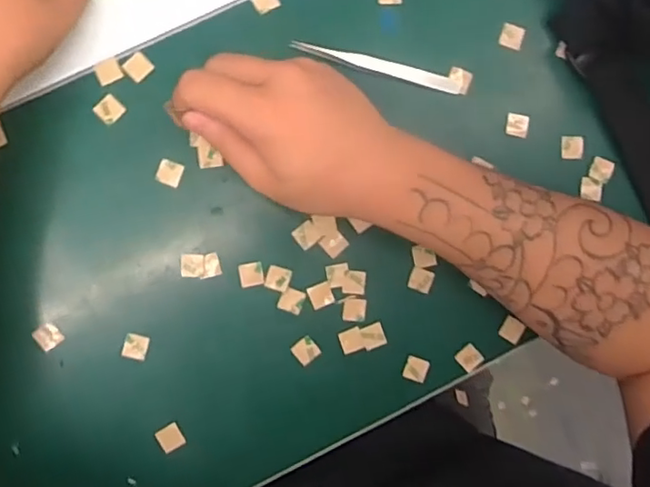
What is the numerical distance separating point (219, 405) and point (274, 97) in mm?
213

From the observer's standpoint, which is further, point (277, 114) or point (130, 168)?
point (130, 168)

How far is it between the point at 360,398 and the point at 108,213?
212 millimetres

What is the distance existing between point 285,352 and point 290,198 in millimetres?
124

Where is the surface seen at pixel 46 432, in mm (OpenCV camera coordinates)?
(-183, 125, 391)

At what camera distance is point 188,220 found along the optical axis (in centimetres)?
39.6

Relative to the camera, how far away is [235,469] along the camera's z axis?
1.317ft

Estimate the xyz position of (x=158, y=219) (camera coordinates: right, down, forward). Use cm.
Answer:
(-11.1, -1.6, 39.4)

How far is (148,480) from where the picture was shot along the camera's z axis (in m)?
0.397

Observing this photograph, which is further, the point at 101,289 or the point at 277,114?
the point at 101,289

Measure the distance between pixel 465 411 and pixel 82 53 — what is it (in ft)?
1.586

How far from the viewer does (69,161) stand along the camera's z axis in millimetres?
387

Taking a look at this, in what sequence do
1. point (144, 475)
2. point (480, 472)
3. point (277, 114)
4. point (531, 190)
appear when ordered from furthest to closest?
1. point (480, 472)
2. point (144, 475)
3. point (531, 190)
4. point (277, 114)

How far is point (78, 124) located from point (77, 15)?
2.63 inches

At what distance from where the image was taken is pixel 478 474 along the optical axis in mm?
540

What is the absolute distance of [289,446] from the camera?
408 millimetres

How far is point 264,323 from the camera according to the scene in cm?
40.5

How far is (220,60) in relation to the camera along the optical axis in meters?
0.331

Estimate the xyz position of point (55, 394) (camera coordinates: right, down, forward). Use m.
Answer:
(-0.178, 0.100, 0.392)

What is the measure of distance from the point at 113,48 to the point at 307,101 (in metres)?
0.156

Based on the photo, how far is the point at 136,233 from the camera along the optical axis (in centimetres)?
39.3

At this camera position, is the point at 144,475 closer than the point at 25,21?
No

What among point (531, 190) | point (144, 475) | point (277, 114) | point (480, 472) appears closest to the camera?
point (277, 114)
